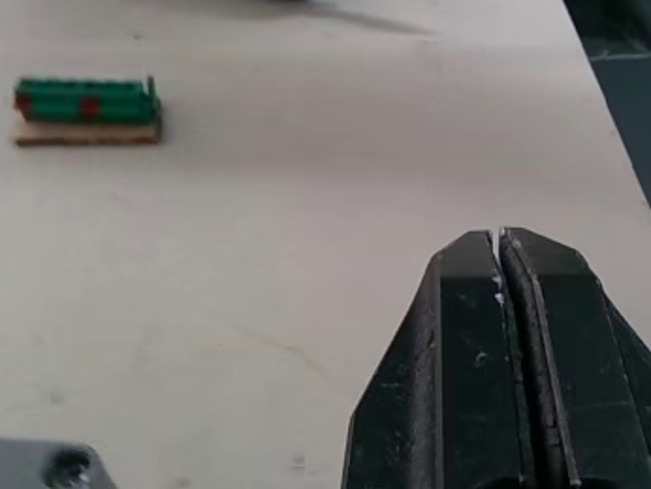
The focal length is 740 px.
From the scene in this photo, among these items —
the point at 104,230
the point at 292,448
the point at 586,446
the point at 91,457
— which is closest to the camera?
the point at 586,446

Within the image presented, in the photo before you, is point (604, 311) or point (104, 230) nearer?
point (604, 311)

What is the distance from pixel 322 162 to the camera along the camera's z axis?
0.277 m

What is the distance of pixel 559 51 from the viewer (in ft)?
1.106

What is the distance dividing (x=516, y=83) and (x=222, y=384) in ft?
0.617

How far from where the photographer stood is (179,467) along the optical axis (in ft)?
0.644

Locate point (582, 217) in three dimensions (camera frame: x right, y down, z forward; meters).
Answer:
(0.093, -0.010, 0.259)

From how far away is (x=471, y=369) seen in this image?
0.066 m

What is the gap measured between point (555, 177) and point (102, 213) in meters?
0.162

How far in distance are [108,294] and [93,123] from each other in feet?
0.264

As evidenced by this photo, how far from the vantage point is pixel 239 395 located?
21.0 centimetres

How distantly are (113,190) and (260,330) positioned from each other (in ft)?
0.262

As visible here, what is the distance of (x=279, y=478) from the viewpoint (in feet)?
0.635

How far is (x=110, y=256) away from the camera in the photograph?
0.804 feet

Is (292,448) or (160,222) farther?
(160,222)

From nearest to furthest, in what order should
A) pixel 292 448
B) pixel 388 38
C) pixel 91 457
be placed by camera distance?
pixel 91 457, pixel 292 448, pixel 388 38

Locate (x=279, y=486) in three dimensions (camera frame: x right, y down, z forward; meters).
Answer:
(-0.011, 0.060, 0.192)

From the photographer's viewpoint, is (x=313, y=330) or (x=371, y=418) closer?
(x=371, y=418)

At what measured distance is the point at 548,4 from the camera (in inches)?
14.47

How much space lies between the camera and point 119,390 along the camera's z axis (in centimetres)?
21.2

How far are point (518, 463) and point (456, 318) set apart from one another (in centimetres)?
1.6

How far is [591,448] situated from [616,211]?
0.727 feet

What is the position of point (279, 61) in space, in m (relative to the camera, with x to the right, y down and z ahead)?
(-0.019, -0.080, 0.324)
